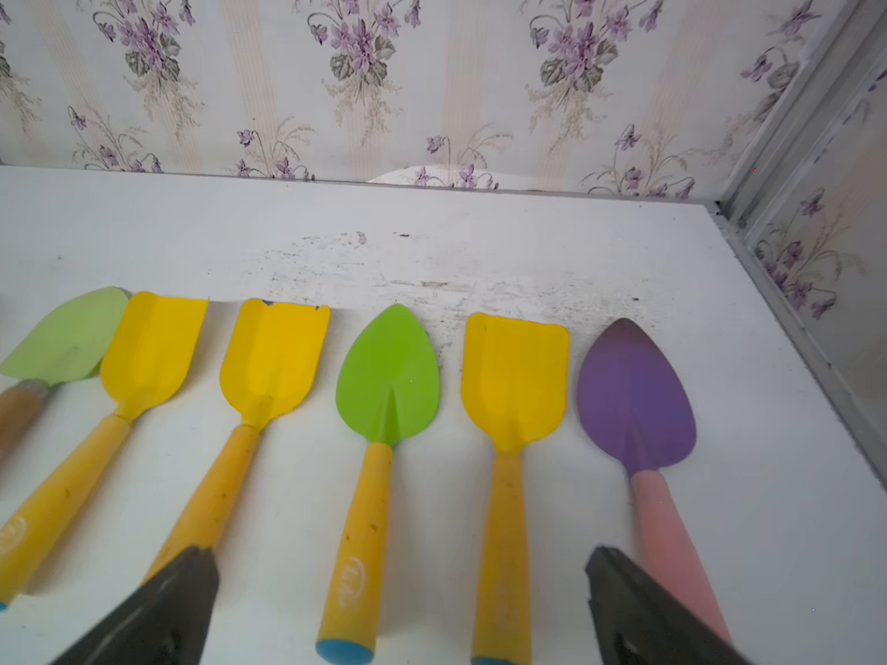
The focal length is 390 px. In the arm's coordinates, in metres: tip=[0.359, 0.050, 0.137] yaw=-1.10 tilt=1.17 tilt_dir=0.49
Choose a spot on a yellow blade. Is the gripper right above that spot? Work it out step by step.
Yellow blade: at (518, 353)
Spot straight below the gripper: (398, 637)
Error right in the picture ~ 0.092 m
Error up in the picture ~ 0.164 m
Picture right, in the arm's axes = (cos(yaw), sin(yaw)) = (cos(-1.10), sin(-1.10)) = (0.454, -0.891)
Picture up, in the arm's axes = (-sin(yaw), cos(yaw)) = (0.891, 0.454)
Move = error right * picture right + error up * picture up = 0.092 * (0.454, -0.891) + 0.164 * (0.891, 0.454) = (0.188, -0.008) m
Target = tip + move = (0.359, 0.050) + (0.188, -0.008) = (0.547, 0.042) m
Distance to move = sqrt(0.188**2 + (-0.008)**2) = 0.188 m
Lined up (within 0.02 m)? 0.188 >= 0.02, so no
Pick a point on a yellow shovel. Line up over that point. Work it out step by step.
Yellow shovel: at (147, 360)
Spot straight below the gripper: (398, 637)
Error right in the picture ~ -0.188 m
Error up in the picture ~ 0.159 m
Picture right, in the arm's axes = (cos(yaw), sin(yaw)) = (cos(-1.10), sin(-1.10)) = (0.454, -0.891)
Picture up, in the arm's axes = (-sin(yaw), cos(yaw)) = (0.891, 0.454)
Move = error right * picture right + error up * picture up = -0.188 * (0.454, -0.891) + 0.159 * (0.891, 0.454) = (0.056, 0.240) m
Target = tip + move = (0.359, 0.050) + (0.056, 0.240) = (0.415, 0.290) m
Distance to move = sqrt(0.056**2 + 0.240**2) = 0.246 m
Already lined up (within 0.02 m)? 0.246 >= 0.02, so no
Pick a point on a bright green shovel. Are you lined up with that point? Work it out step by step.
Bright green shovel: at (386, 397)
Spot straight below the gripper: (398, 637)
Error right in the picture ~ -0.008 m
Error up in the picture ~ 0.133 m
Picture right, in the arm's axes = (cos(yaw), sin(yaw)) = (cos(-1.10), sin(-1.10)) = (0.454, -0.891)
Picture up, in the arm's axes = (-sin(yaw), cos(yaw)) = (0.891, 0.454)
Move = error right * picture right + error up * picture up = -0.008 * (0.454, -0.891) + 0.133 * (0.891, 0.454) = (0.115, 0.068) m
Target = tip + move = (0.359, 0.050) + (0.115, 0.068) = (0.474, 0.118) m
Distance to move = sqrt(0.115**2 + 0.068**2) = 0.134 m
Lined up (within 0.02 m)? 0.134 >= 0.02, so no
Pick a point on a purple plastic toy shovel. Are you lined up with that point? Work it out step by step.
Purple plastic toy shovel: at (634, 407)
Spot straight below the gripper: (398, 637)
Error right in the picture ~ 0.169 m
Error up in the picture ~ 0.129 m
Picture right, in the arm's axes = (cos(yaw), sin(yaw)) = (cos(-1.10), sin(-1.10)) = (0.454, -0.891)
Picture up, in the arm's axes = (-sin(yaw), cos(yaw)) = (0.891, 0.454)
Move = error right * picture right + error up * picture up = 0.169 * (0.454, -0.891) + 0.129 * (0.891, 0.454) = (0.192, -0.092) m
Target = tip + move = (0.359, 0.050) + (0.192, -0.092) = (0.551, -0.042) m
Distance to move = sqrt(0.192**2 + (-0.092)**2) = 0.213 m
Lined up (within 0.02 m)? 0.213 >= 0.02, so no
